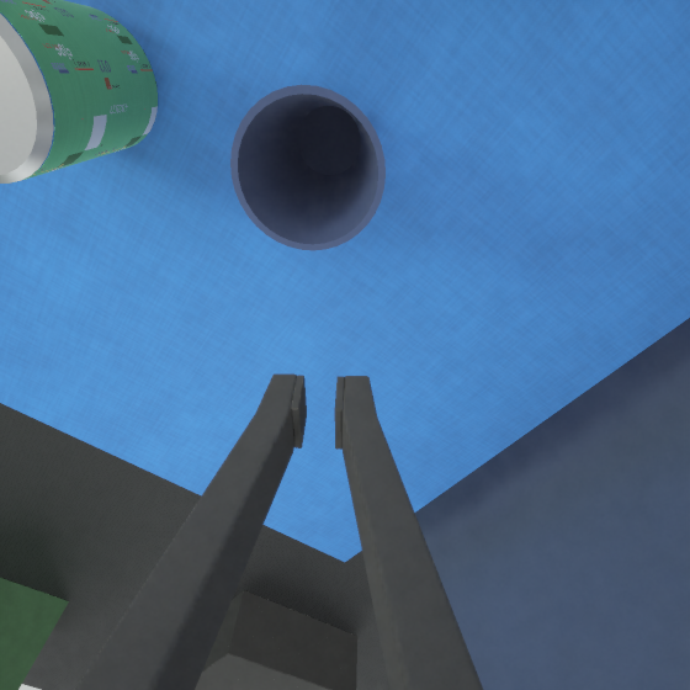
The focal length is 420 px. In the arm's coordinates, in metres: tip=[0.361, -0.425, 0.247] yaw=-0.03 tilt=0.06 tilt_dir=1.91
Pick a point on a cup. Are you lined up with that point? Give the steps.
Cup: pixel (308, 168)
Spot straight below the gripper: (349, 214)
Offset right in the picture: about -0.026 m
Offset up in the picture: about 0.031 m
Picture right, in the arm's axes = (cos(yaw), sin(yaw)) = (cos(-0.03), sin(-0.03)) = (1.000, -0.030)
Picture up, in the arm's axes = (-sin(yaw), cos(yaw)) = (0.030, 1.000)
Move = offset right * picture right + offset up * picture up = -0.026 * (1.000, -0.030) + 0.031 * (0.030, 1.000) = (-0.025, 0.032) m
New position = tip + move = (0.361, -0.425) + (-0.025, 0.032) = (0.336, -0.393) m
Length of the move = sqrt((-0.025)^2 + 0.032^2) = 0.041 m
Lined up (within 0.02 m)? 0.041 >= 0.02, so no
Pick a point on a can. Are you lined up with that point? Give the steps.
Can: pixel (68, 86)
Spot straight below the gripper: (349, 214)
Offset right in the picture: about -0.117 m
Offset up in the picture: about 0.078 m
Picture right, in the arm's axes = (cos(yaw), sin(yaw)) = (cos(-0.03), sin(-0.03)) = (1.000, -0.030)
Picture up, in the arm's axes = (-sin(yaw), cos(yaw)) = (0.030, 1.000)
Move = offset right * picture right + offset up * picture up = -0.117 * (1.000, -0.030) + 0.078 * (0.030, 1.000) = (-0.115, 0.082) m
New position = tip + move = (0.361, -0.425) + (-0.115, 0.082) = (0.246, -0.343) m
Length of the move = sqrt((-0.115)^2 + 0.082^2) = 0.141 m
Lined up (within 0.02 m)? 0.141 >= 0.02, so no
